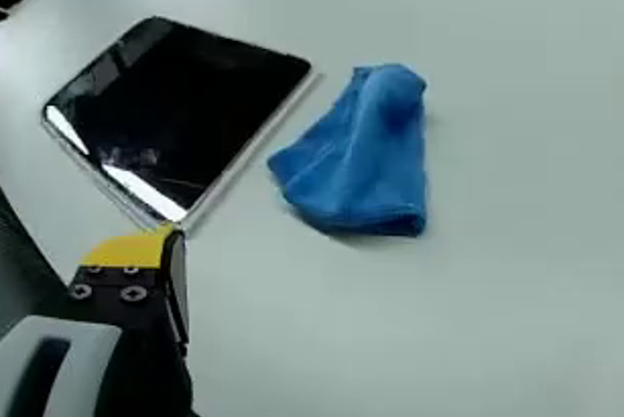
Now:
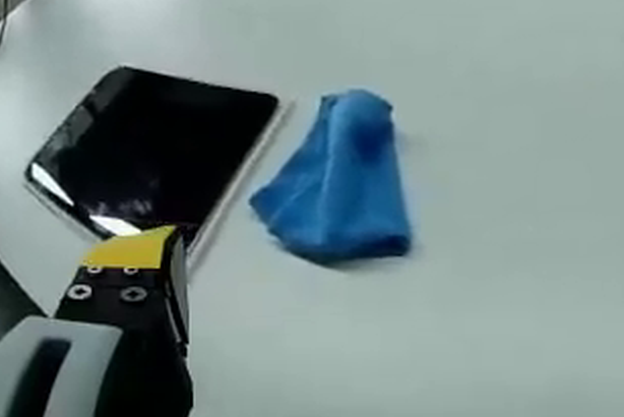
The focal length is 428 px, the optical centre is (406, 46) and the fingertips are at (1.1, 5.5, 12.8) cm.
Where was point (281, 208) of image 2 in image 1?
[298, 174]
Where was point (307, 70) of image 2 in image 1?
[343, 37]
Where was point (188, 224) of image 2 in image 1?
[198, 185]
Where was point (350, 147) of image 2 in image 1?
[377, 121]
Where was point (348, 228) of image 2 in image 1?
[364, 202]
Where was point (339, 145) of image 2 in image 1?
[366, 117]
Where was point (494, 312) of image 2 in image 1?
[502, 303]
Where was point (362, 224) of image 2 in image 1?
[379, 199]
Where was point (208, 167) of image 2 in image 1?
[228, 126]
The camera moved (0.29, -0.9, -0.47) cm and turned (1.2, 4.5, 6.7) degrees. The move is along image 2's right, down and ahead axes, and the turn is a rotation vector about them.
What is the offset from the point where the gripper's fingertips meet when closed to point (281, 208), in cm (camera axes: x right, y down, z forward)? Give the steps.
Match in image 1: (298, 174)
Lens distortion: too large to triangulate
Depth by eye ≈ 21.7 cm
Right of the camera ≈ -6.9 cm
Down from the camera ≈ 8.9 cm
Offset = (right, down, depth) − fingertips = (-6.9, 8.9, 21.7) − (1.1, 5.5, 12.8) = (-8.0, 3.4, 8.9) cm
Would closing now pinch that exact spot? no
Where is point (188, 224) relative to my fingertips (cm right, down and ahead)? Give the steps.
Match in image 1: (198, 185)
Lens distortion: too large to triangulate
Depth by eye ≈ 21.2 cm
Right of the camera ≈ -12.8 cm
Down from the camera ≈ 10.5 cm
Offset = (right, down, depth) − fingertips = (-12.8, 10.5, 21.2) − (1.1, 5.5, 12.8) = (-13.9, 5.0, 8.4) cm
Would closing now pinch that exact spot? no
